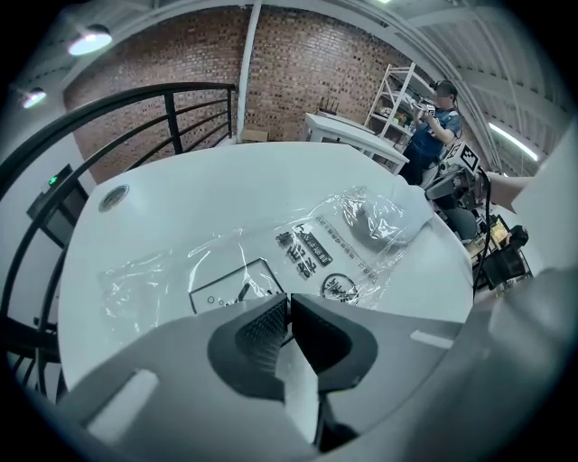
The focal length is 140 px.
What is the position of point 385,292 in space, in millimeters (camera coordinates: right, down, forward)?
(110, 76, 128)

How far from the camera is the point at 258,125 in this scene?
2.10 meters

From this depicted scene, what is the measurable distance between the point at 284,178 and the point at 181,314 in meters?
0.23

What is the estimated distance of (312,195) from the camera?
0.705 ft

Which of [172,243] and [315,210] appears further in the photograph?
[315,210]

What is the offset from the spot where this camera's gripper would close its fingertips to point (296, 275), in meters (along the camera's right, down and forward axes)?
(-0.001, -0.006, 0.017)

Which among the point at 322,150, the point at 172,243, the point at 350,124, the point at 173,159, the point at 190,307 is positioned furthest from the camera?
the point at 350,124

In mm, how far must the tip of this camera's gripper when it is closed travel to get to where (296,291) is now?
10

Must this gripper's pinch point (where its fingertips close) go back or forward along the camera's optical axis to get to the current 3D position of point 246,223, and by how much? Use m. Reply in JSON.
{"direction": "forward", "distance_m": 0.045}

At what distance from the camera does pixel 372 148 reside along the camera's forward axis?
828mm

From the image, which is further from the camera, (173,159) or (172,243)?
(173,159)

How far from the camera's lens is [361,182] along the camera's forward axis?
29.0cm

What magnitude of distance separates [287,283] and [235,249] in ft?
0.20

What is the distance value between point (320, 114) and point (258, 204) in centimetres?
245.9

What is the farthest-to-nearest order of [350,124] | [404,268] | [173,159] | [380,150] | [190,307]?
[350,124] → [380,150] → [173,159] → [404,268] → [190,307]

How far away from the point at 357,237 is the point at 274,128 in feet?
8.87

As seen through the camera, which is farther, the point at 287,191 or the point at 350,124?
the point at 350,124

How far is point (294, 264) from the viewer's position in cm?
13.4

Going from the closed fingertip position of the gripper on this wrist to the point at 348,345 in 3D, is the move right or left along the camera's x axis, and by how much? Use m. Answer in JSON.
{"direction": "right", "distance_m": 0.024}

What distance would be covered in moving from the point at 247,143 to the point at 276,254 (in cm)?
252.1

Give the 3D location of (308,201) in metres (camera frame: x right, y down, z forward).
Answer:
(0.029, -0.038, 0.203)

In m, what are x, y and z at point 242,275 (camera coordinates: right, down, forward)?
(-0.043, 0.045, 0.117)

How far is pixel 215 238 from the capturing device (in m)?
0.14

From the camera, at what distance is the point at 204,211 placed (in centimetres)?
15.4

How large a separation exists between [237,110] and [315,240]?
2.77 meters

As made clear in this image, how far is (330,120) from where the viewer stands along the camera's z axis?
3.342 ft

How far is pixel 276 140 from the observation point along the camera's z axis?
91.46 inches
